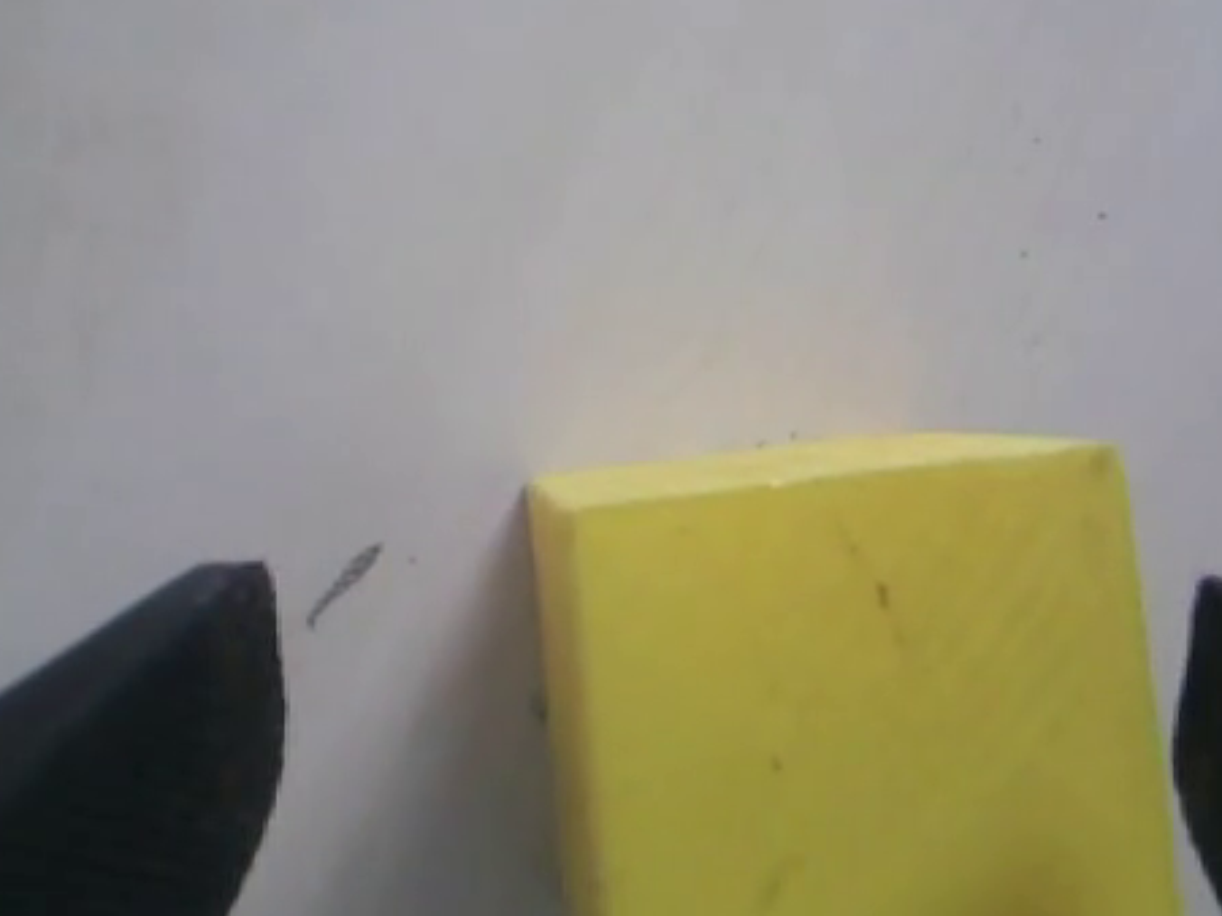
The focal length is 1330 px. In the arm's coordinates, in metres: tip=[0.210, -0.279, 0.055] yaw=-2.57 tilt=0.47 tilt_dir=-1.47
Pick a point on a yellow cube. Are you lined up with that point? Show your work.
Yellow cube: at (849, 730)
Where the gripper would land: (731, 649)
Offset right in the image ≈ 0.011 m
Offset up in the image ≈ -0.008 m
Image right, in the arm's axes = (cos(yaw), sin(yaw)) = (cos(-2.57), sin(-2.57)) = (-0.841, -0.541)
Image up, in the arm's axes = (-sin(yaw), cos(yaw)) = (0.541, -0.841)
Move = offset right * image right + offset up * image up = 0.011 * (-0.841, -0.541) + (-0.008) * (0.541, -0.841) = (-0.014, 0.001) m
Target = tip + move = (0.210, -0.279) + (-0.014, 0.001) = (0.196, -0.278) m
Length of the move = sqrt((-0.014)^2 + 0.001^2) = 0.014 m
Lined up (within 0.02 m)? 0.014 < 0.02, so yes
